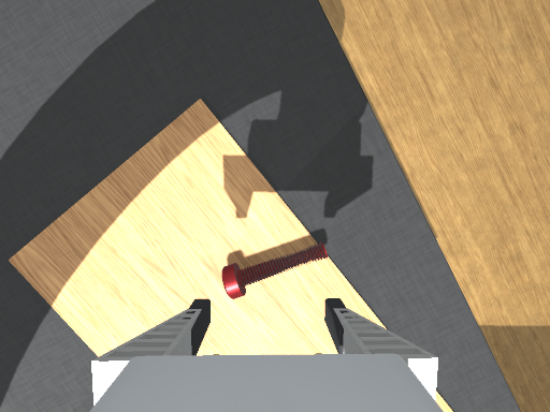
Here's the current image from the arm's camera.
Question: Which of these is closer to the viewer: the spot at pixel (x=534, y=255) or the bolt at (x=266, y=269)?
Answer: bolt at (x=266, y=269)

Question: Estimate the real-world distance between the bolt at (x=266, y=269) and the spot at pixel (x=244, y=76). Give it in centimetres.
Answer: 17.7

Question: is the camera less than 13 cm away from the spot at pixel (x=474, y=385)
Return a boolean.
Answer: False

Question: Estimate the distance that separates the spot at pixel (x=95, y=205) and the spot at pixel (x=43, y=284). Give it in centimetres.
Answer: 9.4

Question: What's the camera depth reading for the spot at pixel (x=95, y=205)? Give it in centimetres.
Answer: 24.1

